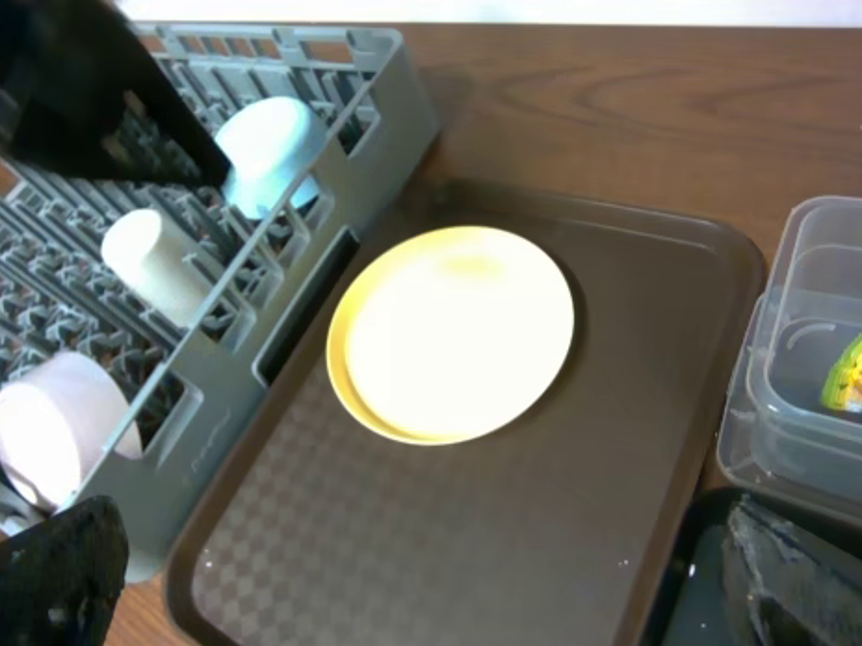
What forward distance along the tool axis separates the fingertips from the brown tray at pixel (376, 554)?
Roughly 22.2cm
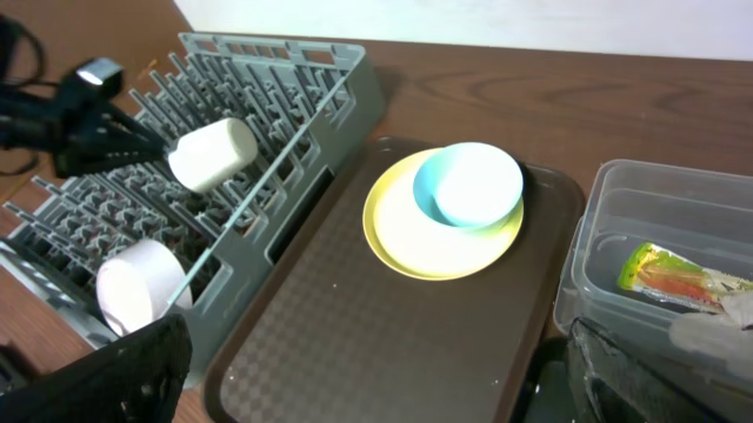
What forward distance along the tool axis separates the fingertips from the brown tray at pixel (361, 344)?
Roughly 23.2cm
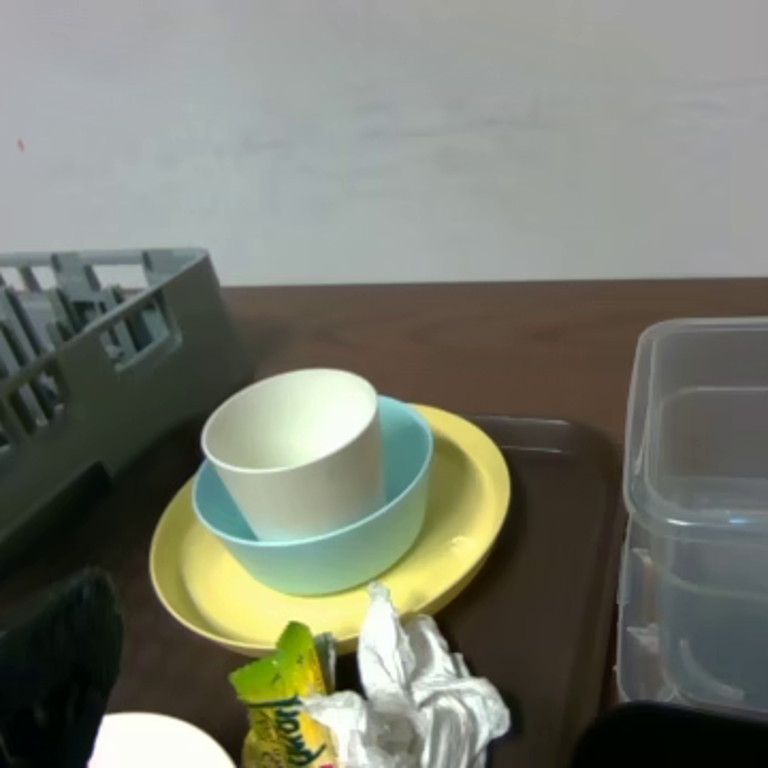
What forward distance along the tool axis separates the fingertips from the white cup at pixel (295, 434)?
Roughly 21.1cm
